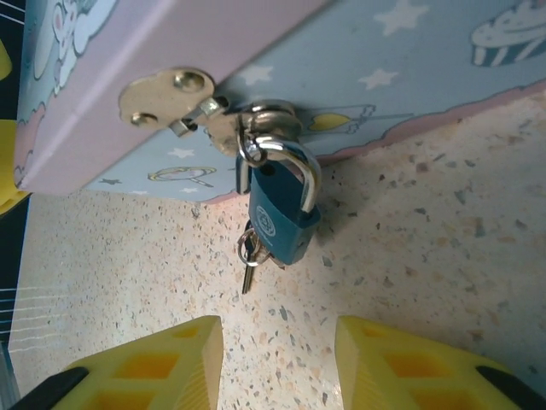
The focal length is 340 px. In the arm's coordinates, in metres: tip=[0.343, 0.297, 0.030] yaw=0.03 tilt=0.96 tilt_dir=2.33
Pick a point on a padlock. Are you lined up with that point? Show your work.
Padlock: pixel (285, 213)
Spot straight below the gripper: (321, 324)
Error right in the picture ≈ 0.011 m, ignoring height (the point only appears left of the landing spot because of the viewpoint)
Error up in the picture ≈ 0.031 m
Picture right, in the arm's axes = (cos(yaw), sin(yaw)) = (cos(0.03), sin(0.03)) = (1.000, 0.030)
Picture up, in the arm's axes = (-sin(yaw), cos(yaw)) = (-0.030, 1.000)
Move = error right × picture right + error up × picture up = 0.011 × (1.000, 0.030) + 0.031 × (-0.030, 1.000) = (0.010, 0.031) m
Target = tip + move = (0.343, 0.297) + (0.010, 0.031) = (0.353, 0.328) m
Length of the move = √(0.010² + 0.031²) = 0.033 m
Lined up (within 0.02 m)? 0.033 ≥ 0.02, so no
